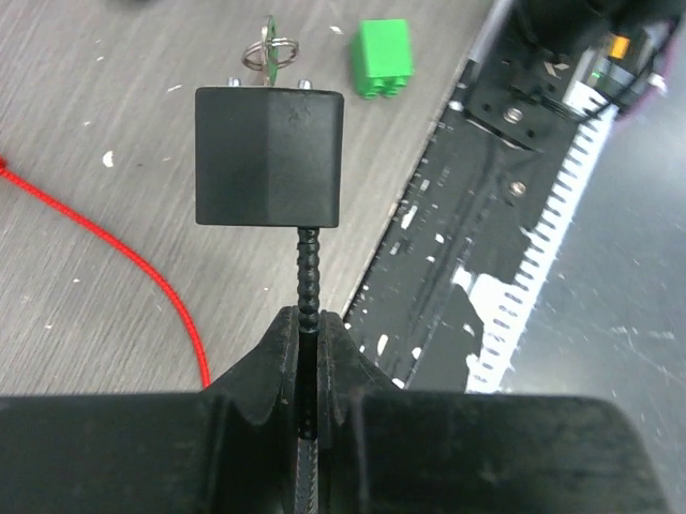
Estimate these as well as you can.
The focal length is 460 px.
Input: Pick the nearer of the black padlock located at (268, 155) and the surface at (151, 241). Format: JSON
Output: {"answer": "black padlock located at (268, 155)"}
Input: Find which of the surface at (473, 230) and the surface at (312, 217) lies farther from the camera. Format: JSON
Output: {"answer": "surface at (473, 230)"}
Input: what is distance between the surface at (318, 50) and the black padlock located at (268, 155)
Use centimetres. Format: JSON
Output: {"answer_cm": 26.4}
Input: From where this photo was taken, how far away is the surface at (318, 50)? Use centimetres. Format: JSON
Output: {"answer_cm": 33.2}
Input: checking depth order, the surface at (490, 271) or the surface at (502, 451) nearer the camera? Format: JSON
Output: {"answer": "surface at (502, 451)"}
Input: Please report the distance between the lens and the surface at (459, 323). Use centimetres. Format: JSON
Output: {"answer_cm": 35.1}
